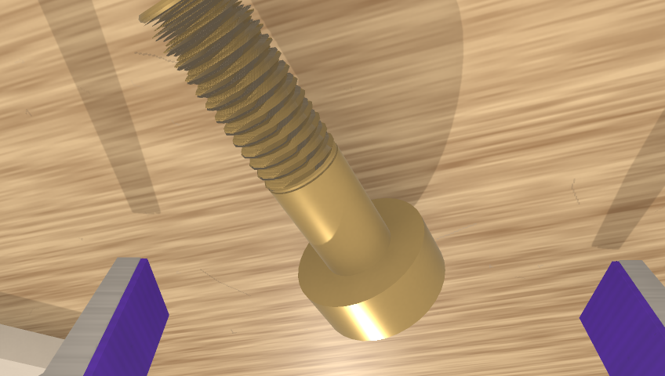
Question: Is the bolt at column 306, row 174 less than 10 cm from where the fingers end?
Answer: Yes

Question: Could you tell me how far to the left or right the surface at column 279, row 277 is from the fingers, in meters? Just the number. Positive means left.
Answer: 0.026

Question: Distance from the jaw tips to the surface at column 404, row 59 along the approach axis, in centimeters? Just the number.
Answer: 1.2

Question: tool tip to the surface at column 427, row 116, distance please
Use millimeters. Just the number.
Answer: 45

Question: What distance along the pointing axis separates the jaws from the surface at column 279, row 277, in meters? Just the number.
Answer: 0.012

